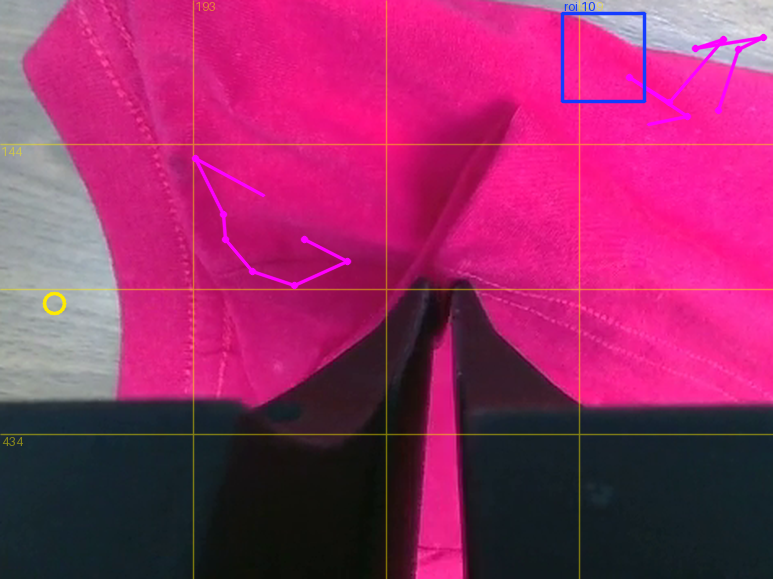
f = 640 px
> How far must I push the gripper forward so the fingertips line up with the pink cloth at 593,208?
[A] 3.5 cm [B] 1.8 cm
B
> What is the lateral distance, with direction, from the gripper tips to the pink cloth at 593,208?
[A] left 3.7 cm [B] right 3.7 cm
B
